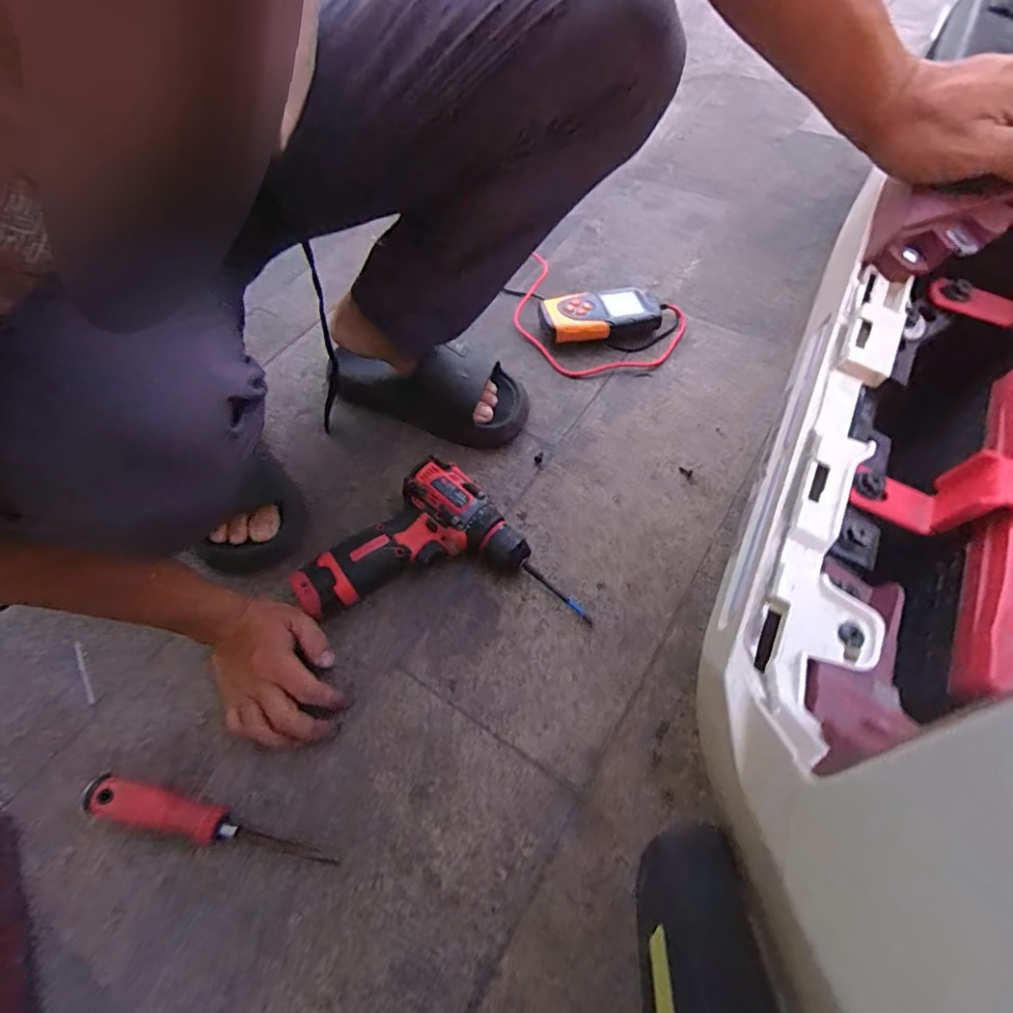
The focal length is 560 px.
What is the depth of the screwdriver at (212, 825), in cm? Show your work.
Opposite edges: (84, 793), (339, 859)
Real size across the line of sight: about 20.7 cm
Size in pixels = sqrt((339 - 84)^2 + (859 - 793)^2) = 263 px
Distance from the camera = focal length * real size / size in pixels = 560 * 20.7 / 263 = 44.1 cm
